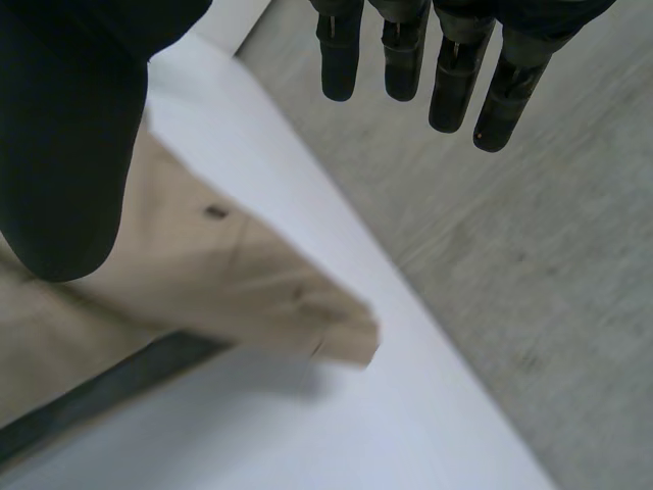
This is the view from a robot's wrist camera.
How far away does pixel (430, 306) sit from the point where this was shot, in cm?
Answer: Approximately 60cm.
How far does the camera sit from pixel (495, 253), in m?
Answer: Approximately 0.55m.
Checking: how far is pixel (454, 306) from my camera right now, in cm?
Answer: Approximately 58cm.
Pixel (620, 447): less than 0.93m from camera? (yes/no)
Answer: Yes.
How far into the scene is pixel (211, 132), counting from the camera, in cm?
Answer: Approximately 51cm.
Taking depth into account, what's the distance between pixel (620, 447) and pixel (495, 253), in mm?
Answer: Approximately 264mm.
